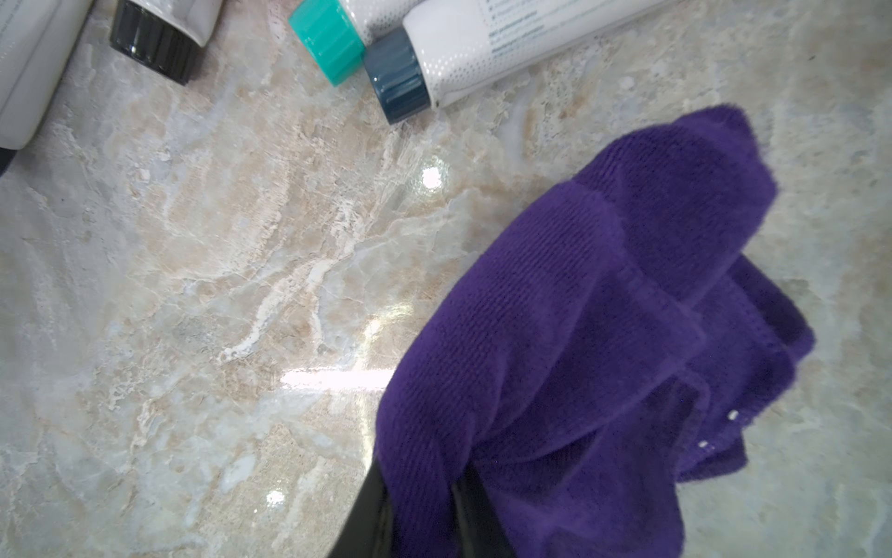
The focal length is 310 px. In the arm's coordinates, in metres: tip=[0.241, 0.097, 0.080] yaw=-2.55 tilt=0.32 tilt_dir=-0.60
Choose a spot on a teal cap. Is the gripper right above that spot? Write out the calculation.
Teal cap: at (320, 22)
Going straight down, the gripper lands at: (433, 458)
Error right in the picture ≈ -0.048 m
Error up in the picture ≈ 0.136 m
Picture right, in the arm's axes = (cos(yaw), sin(yaw)) = (cos(-2.55), sin(-2.55)) = (-0.830, -0.558)
Picture up, in the arm's axes = (-sin(yaw), cos(yaw)) = (0.558, -0.830)
Move = error right × picture right + error up × picture up = -0.048 × (-0.830, -0.558) + 0.136 × (0.558, -0.830) = (0.116, -0.086) m
New position = tip + move = (0.241, 0.097) + (0.116, -0.086) = (0.357, 0.011) m
Distance to move = √(0.116² + (-0.086)²) = 0.144 m
Lined up (within 0.02 m)? 0.144 ≥ 0.02, so no
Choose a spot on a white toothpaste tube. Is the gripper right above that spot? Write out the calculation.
White toothpaste tube: at (460, 43)
Going straight down, the gripper lands at: (433, 458)
Error right in the picture ≈ 0.005 m
Error up in the picture ≈ 0.127 m
Picture right, in the arm's axes = (cos(yaw), sin(yaw)) = (cos(-2.55), sin(-2.55)) = (-0.830, -0.558)
Picture up, in the arm's axes = (-sin(yaw), cos(yaw)) = (0.558, -0.830)
Move = error right × picture right + error up × picture up = 0.005 × (-0.830, -0.558) + 0.127 × (0.558, -0.830) = (0.067, -0.108) m
New position = tip + move = (0.241, 0.097) + (0.067, -0.108) = (0.308, -0.011) m
Distance to move = √(0.067² + (-0.108)²) = 0.127 m
Lined up (within 0.02 m)? 0.127 ≥ 0.02, so no
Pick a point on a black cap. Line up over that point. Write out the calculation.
Black cap: at (388, 61)
Going straight down, the gripper lands at: (433, 458)
Error right in the picture ≈ -0.022 m
Error up in the picture ≈ 0.121 m
Picture right, in the arm's axes = (cos(yaw), sin(yaw)) = (cos(-2.55), sin(-2.55)) = (-0.830, -0.558)
Picture up, in the arm's axes = (-sin(yaw), cos(yaw)) = (0.558, -0.830)
Move = error right × picture right + error up × picture up = -0.022 × (-0.830, -0.558) + 0.121 × (0.558, -0.830) = (0.086, -0.088) m
New position = tip + move = (0.241, 0.097) + (0.086, -0.088) = (0.327, 0.009) m
Distance to move = √(0.086² + (-0.088)²) = 0.123 m
Lined up already (within 0.02 m)? 0.123 ≥ 0.02, so no
